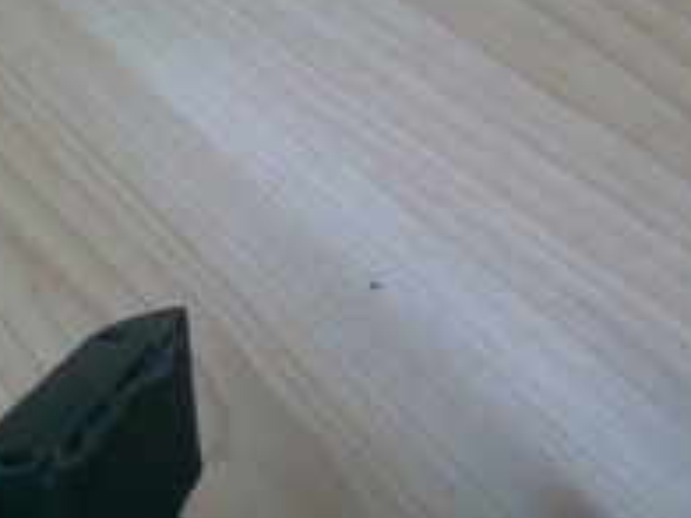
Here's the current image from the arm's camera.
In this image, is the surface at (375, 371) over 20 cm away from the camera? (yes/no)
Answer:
No
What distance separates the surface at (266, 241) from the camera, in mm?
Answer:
140 mm, roughly.
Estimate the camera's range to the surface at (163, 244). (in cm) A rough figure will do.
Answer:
It's 14 cm away.
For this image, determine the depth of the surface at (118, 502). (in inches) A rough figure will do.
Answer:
That's 3 in.
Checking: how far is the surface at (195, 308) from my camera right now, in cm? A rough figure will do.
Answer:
Estimated at 13 cm.
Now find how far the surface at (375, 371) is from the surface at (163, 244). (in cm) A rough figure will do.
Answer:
About 4 cm apart.
